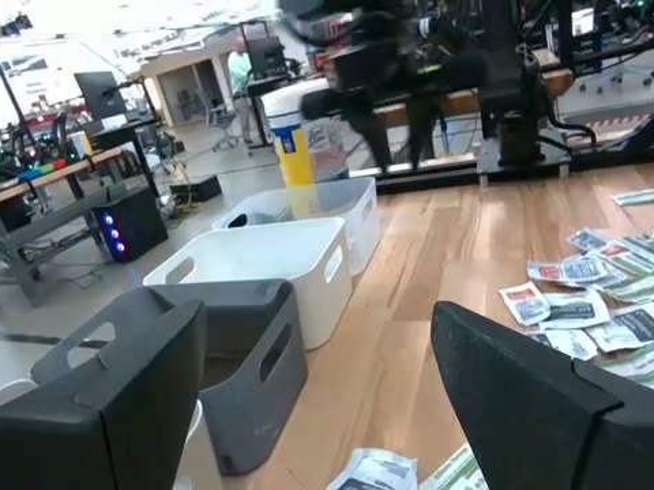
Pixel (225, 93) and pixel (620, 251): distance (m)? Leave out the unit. 5.57
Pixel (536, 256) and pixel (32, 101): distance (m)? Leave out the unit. 5.50
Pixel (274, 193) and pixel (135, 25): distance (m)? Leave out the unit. 5.46
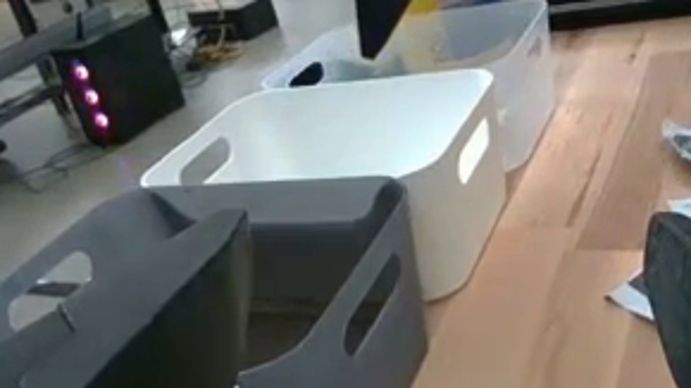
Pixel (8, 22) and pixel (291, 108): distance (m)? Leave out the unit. 3.54
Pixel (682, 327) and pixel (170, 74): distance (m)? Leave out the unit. 3.73
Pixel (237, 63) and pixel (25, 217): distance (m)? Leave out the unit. 1.48
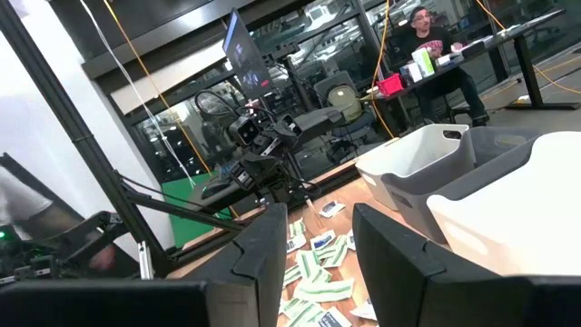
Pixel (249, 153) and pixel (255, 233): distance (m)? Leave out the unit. 0.51
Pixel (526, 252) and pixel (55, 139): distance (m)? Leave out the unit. 2.53
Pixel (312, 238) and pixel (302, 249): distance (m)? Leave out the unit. 0.03
